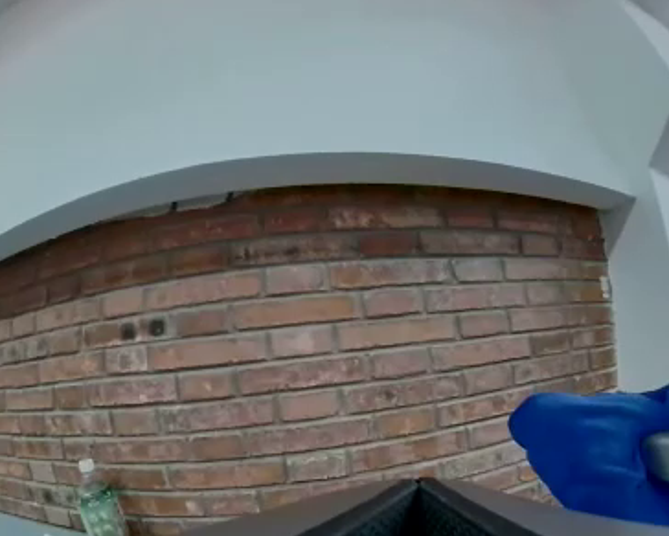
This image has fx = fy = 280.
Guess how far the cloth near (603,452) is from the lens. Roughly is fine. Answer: It's 0.08 m away.
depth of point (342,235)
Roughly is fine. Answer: Roughly 0.57 m.
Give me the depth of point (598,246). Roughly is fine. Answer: I'd say 0.56 m.
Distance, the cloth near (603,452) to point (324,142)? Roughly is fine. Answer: I get 0.51 m.
